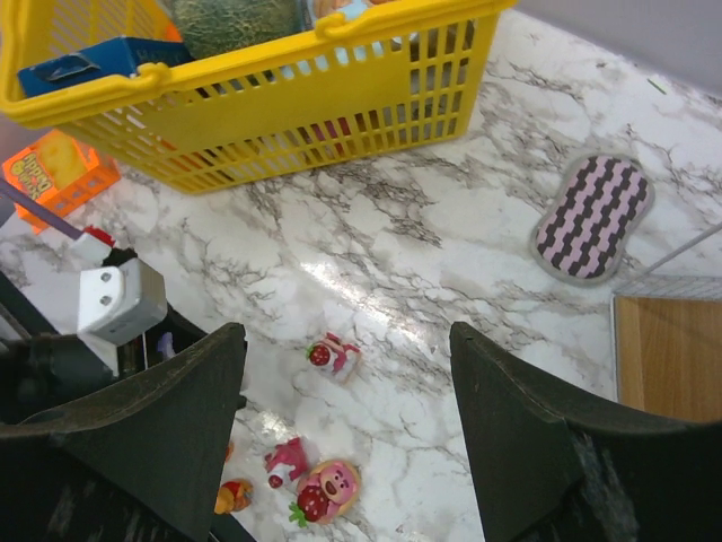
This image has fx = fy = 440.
The z-distance from the camera to the point at (156,514) is 85 mm.
Relative to the camera, the point at (423,351) is deeper than the point at (478,468) by 376 mm.
The point at (545,497) is at a depth of 71 mm.
The point at (227,355) lies at roughly 128 mm from the camera.
The distance from the camera to the point at (562,237) is 477 mm.
The distance from the camera to the point at (166,155) is 479 mm.
From the point at (227,355) to the point at (423,351) it is 382 mm.
